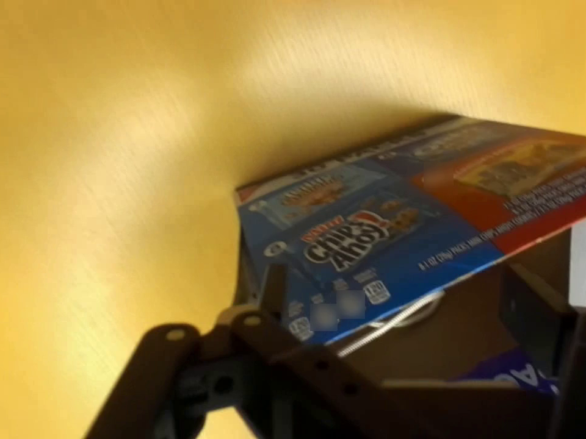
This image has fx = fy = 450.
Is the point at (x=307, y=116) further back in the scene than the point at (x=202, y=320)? Nope.
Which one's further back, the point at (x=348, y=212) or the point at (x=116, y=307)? The point at (x=116, y=307).
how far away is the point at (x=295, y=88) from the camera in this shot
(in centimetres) 39.0 cm.
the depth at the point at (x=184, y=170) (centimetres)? 40.3 cm.
